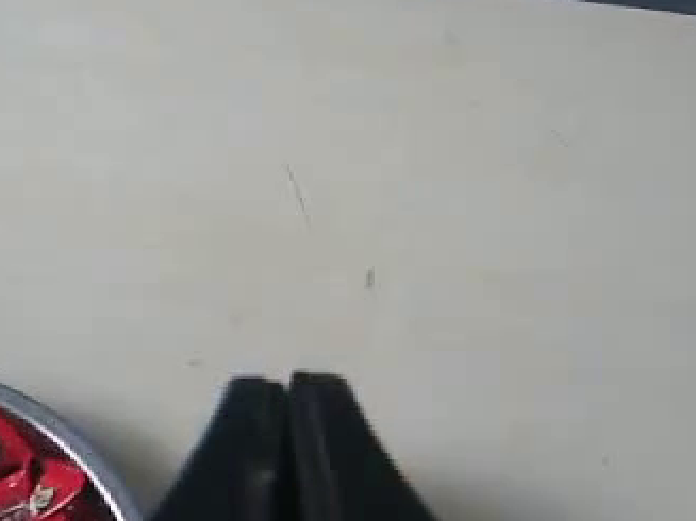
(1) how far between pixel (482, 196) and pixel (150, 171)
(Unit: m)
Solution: 0.154
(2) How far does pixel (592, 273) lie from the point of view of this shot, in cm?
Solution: 46.6
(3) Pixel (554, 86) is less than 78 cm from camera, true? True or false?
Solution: True.
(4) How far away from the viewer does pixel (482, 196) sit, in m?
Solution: 0.483
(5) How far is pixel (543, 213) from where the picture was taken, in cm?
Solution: 48.0
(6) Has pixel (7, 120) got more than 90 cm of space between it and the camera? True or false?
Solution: False.
